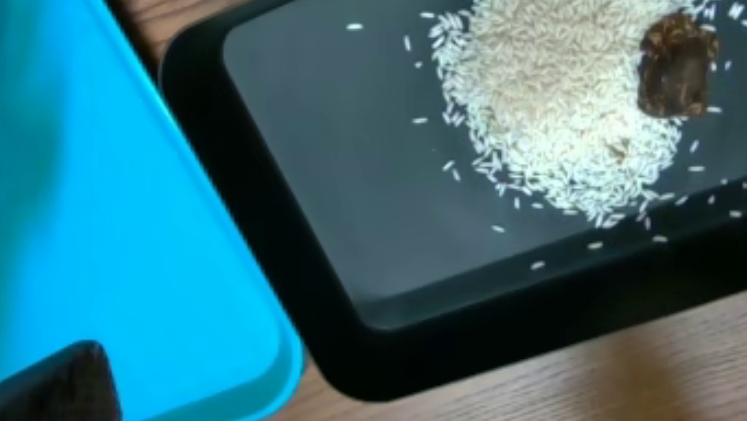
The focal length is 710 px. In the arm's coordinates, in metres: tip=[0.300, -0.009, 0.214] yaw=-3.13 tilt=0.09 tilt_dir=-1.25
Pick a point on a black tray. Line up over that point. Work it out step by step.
Black tray: pixel (430, 299)
Where the gripper would land: (468, 29)
Offset right in the picture: about -0.018 m
Offset up in the picture: about -0.136 m
Picture right, in the arm's axes = (cos(yaw), sin(yaw)) = (cos(-3.13), sin(-3.13)) = (-1.000, -0.012)
Picture up, in the arm's axes = (-sin(yaw), cos(yaw)) = (0.012, -1.000)
Move = offset right * picture right + offset up * picture up = -0.018 * (-1.000, -0.012) + (-0.136) * (0.012, -1.000) = (0.016, 0.136) m
Target = tip + move = (0.300, -0.009) + (0.016, 0.136) = (0.316, 0.127) m
Distance to move = sqrt(0.016^2 + 0.136^2) = 0.137 m
Lined up to begin with (within 0.02 m)? 0.137 >= 0.02, so no
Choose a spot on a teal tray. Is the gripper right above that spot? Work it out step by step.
Teal tray: pixel (90, 248)
Where the gripper would land: (468, 29)
Offset right in the picture: about -0.184 m
Offset up in the picture: about -0.112 m
Picture right, in the arm's axes = (cos(yaw), sin(yaw)) = (cos(-3.13), sin(-3.13)) = (-1.000, -0.012)
Picture up, in the arm's axes = (-sin(yaw), cos(yaw)) = (0.012, -1.000)
Move = offset right * picture right + offset up * picture up = -0.184 * (-1.000, -0.012) + (-0.112) * (0.012, -1.000) = (0.183, 0.114) m
Target = tip + move = (0.300, -0.009) + (0.183, 0.114) = (0.483, 0.105) m
Distance to move = sqrt(0.183^2 + 0.114^2) = 0.216 m
Lined up (within 0.02 m)? 0.216 >= 0.02, so no
